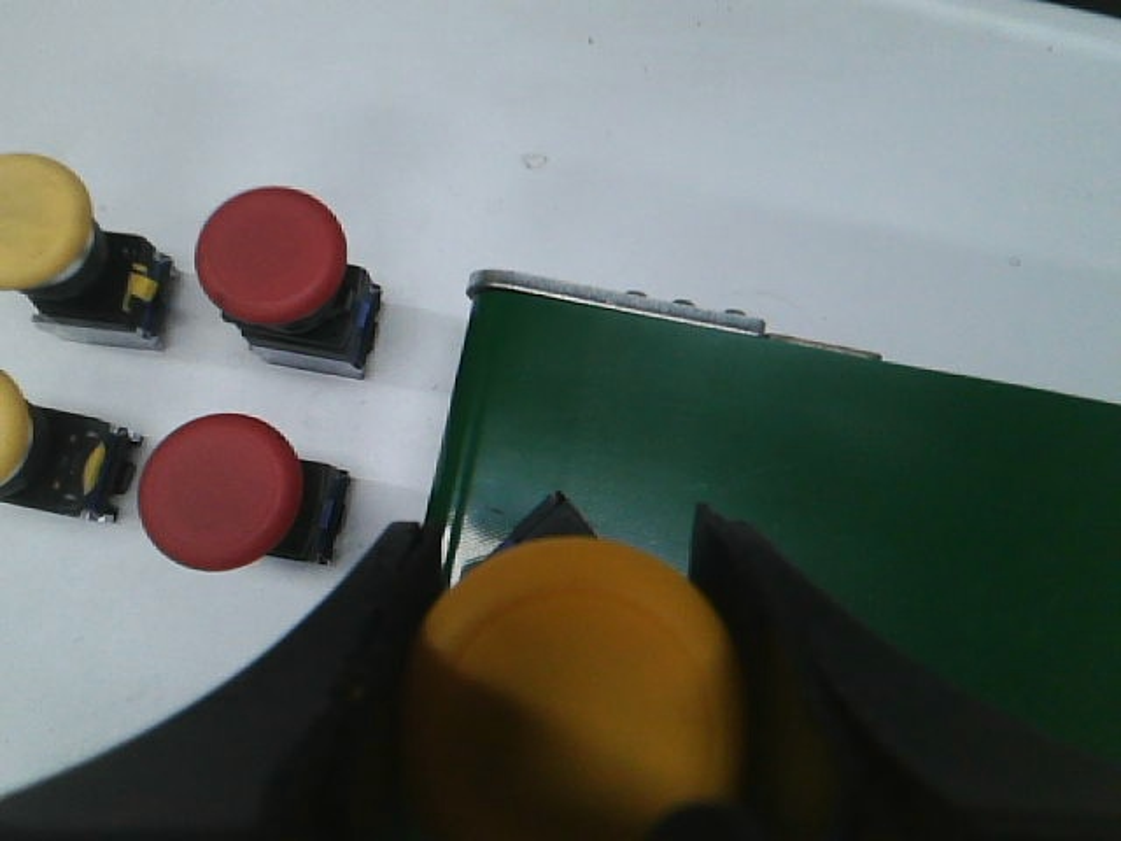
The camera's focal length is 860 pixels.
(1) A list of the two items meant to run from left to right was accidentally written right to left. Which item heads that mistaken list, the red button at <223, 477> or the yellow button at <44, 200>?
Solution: the red button
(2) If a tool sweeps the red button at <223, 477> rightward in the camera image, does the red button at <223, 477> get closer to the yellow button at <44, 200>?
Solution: no
